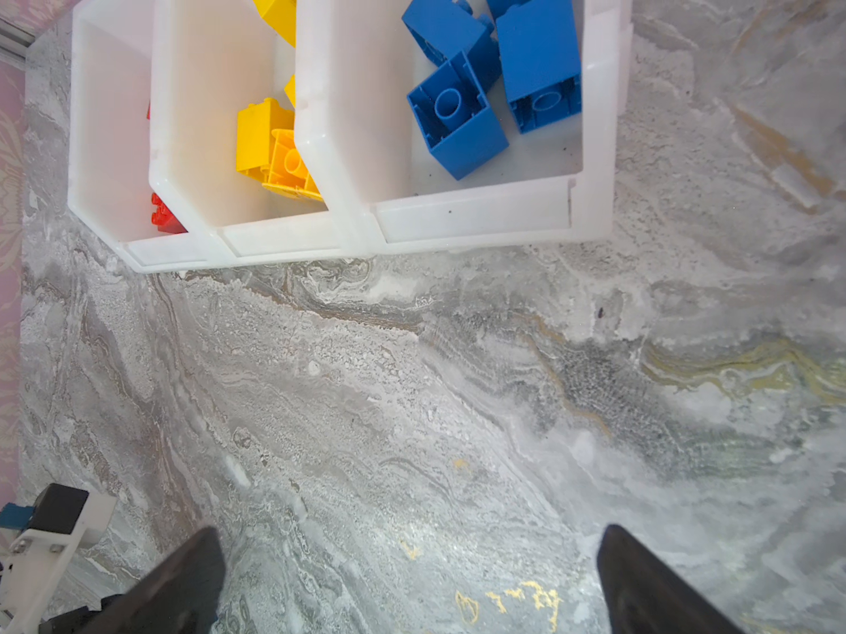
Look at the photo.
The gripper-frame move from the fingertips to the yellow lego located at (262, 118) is 0.091 m left, 0.091 m up and 0.219 m forward.
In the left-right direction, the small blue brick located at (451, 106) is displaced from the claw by 0.023 m right.
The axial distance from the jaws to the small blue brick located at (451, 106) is 0.146 m.
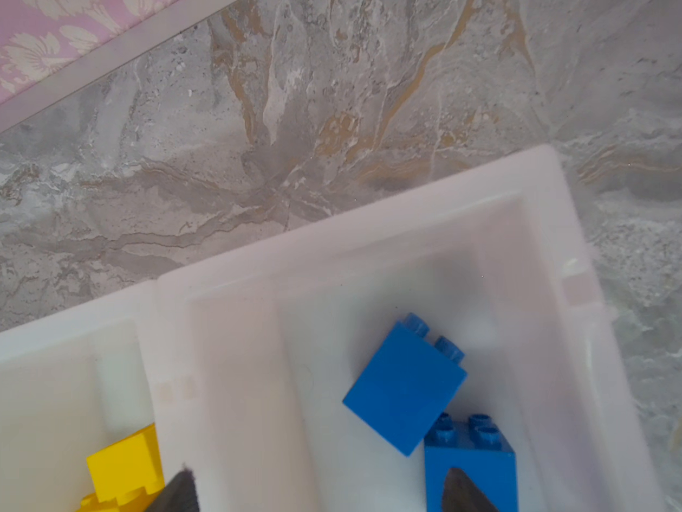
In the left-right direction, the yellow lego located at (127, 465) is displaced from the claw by 0.078 m left.
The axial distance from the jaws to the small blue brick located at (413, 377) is 0.047 m.
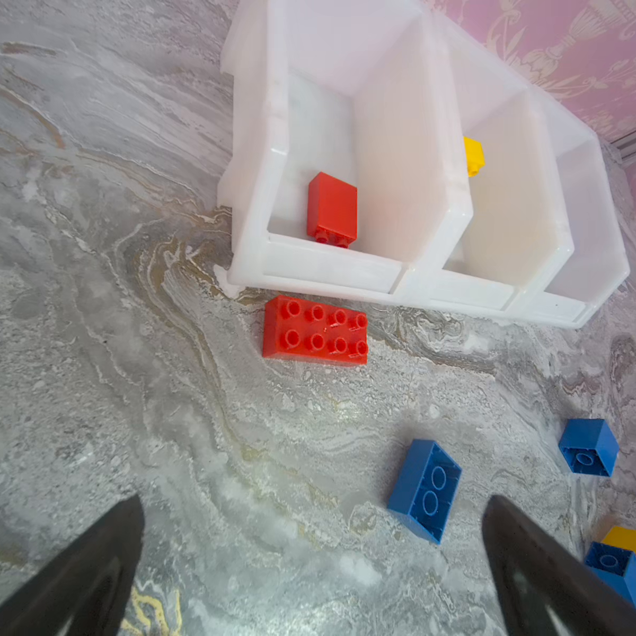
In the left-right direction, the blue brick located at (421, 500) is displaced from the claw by 0.068 m right.
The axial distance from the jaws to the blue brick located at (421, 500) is 0.087 m.
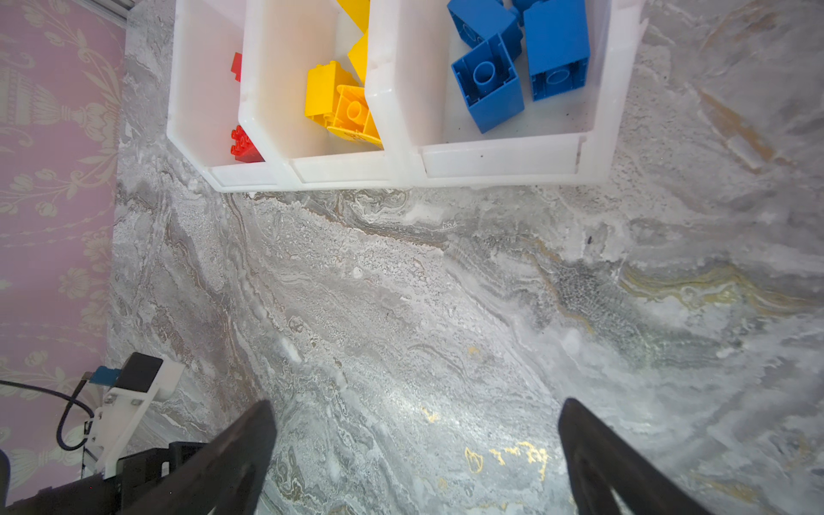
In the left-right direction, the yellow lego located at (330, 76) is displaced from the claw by 0.067 m left.
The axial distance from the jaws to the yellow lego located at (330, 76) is 0.215 m.
